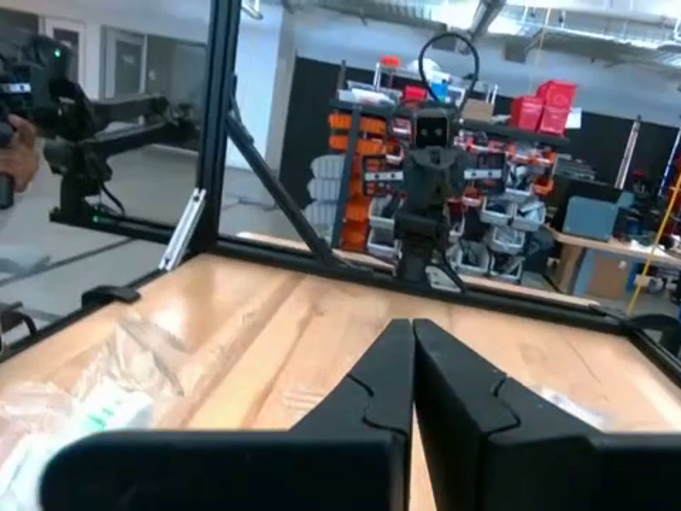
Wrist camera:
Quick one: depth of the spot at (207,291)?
approx. 65 centimetres
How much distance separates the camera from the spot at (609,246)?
approx. 212 centimetres
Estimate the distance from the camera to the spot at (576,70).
approx. 448 centimetres
